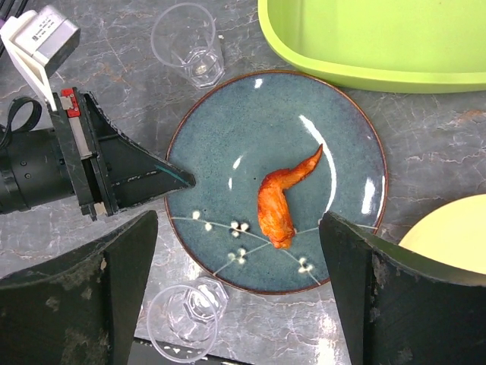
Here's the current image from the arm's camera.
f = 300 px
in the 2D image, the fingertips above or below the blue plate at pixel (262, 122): below
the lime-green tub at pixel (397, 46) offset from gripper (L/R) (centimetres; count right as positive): 16.5
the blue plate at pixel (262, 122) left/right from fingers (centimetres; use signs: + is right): 2.7
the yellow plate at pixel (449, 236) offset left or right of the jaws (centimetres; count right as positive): 19.5
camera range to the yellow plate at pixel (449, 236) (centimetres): 27.1
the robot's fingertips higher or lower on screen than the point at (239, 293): higher
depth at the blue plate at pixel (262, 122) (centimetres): 32.1
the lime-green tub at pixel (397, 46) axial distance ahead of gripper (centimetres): 21.7
